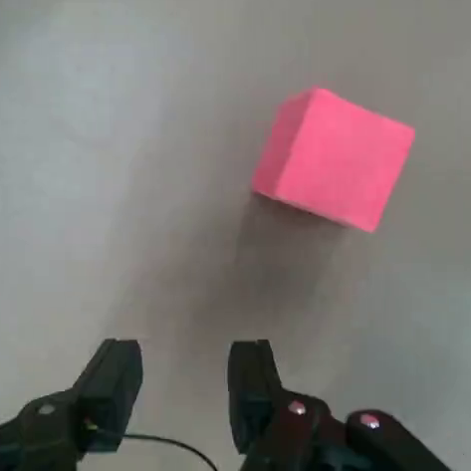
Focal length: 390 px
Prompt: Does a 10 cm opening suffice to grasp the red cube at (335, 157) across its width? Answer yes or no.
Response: Yes.

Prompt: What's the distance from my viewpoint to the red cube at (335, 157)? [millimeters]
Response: Looking through the camera, the red cube at (335, 157) is about 201 mm away.

